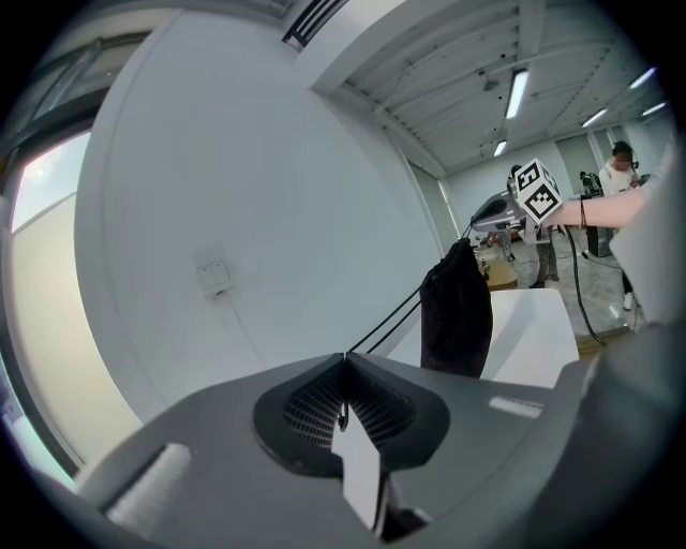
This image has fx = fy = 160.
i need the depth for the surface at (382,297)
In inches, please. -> 32.8
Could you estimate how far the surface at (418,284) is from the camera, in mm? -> 1165
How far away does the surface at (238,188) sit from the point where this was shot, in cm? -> 45.0
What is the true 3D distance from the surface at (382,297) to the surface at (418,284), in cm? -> 49.7
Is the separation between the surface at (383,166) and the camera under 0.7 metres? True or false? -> False
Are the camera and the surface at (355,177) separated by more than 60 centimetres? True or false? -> True
